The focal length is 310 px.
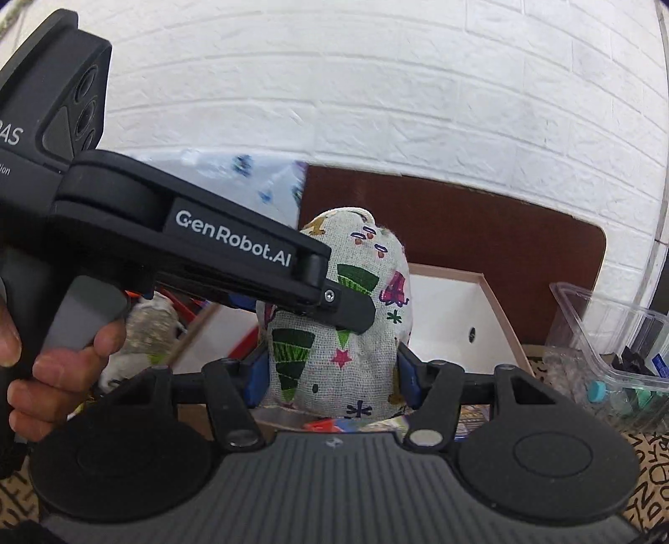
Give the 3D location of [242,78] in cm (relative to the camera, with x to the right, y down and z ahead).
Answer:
(-14.0, -29.2, 39.2)

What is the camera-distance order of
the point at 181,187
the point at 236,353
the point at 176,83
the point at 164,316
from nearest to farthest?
the point at 181,187, the point at 164,316, the point at 236,353, the point at 176,83

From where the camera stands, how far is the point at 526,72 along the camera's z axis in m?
0.335

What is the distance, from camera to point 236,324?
1.144ft

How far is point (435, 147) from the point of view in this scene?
40.4 centimetres

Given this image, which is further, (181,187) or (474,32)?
(474,32)

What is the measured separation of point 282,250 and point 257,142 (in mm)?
405

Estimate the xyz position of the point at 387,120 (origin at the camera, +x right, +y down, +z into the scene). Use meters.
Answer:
(0.073, -0.213, 0.398)

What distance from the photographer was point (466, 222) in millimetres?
396

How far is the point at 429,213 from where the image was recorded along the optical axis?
1.316 ft

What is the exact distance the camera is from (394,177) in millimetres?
394

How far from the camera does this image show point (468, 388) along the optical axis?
0.084 m

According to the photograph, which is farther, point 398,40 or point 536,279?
point 536,279

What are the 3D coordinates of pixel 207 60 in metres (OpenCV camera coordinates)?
(-0.204, -0.338, 0.382)

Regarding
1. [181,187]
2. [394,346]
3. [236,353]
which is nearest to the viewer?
[181,187]

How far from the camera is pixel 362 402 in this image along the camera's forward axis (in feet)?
0.377

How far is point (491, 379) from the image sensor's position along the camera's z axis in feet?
0.275

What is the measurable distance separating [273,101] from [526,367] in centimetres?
45.8

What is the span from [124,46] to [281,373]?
25.71 inches

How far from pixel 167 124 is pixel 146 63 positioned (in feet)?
0.464

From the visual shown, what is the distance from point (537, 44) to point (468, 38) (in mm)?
124

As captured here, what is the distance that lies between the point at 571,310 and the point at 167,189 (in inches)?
17.22
